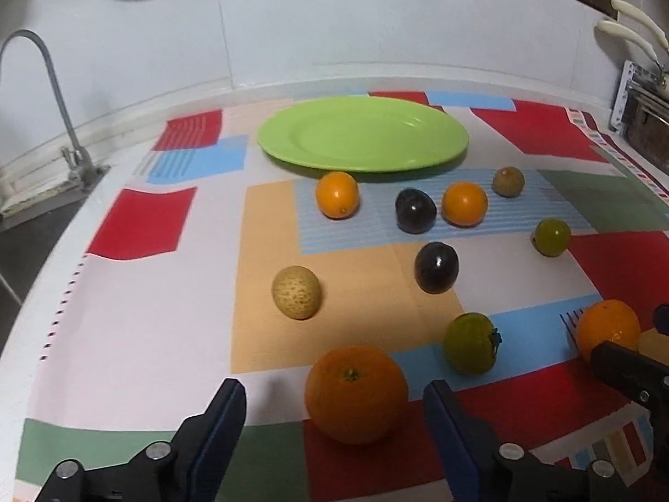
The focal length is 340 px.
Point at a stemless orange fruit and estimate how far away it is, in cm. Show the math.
Position in the image: (336, 189)
Edges: (315, 195), (359, 195)
Size in pixels = 359 - 315 = 44 px
Actual size ≈ 3.0 cm
Distance from the camera = focal length × actual size / size in pixels = 340 × 3.0 / 44 = 23.2 cm
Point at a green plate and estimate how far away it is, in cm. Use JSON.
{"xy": [364, 134], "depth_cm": 33.1}
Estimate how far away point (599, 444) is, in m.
0.119
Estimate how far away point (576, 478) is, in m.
0.061
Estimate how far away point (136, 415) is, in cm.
14.3
